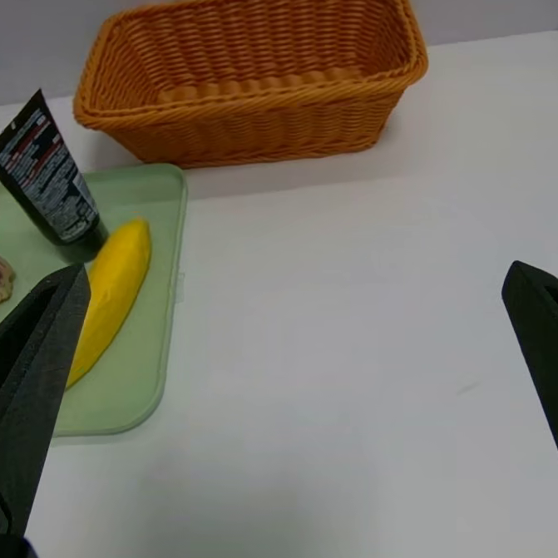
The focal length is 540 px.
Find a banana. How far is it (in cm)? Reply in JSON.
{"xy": [116, 273], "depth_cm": 39.8}
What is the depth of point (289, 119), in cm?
44.3
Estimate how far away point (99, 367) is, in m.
0.390
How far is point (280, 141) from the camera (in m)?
0.474
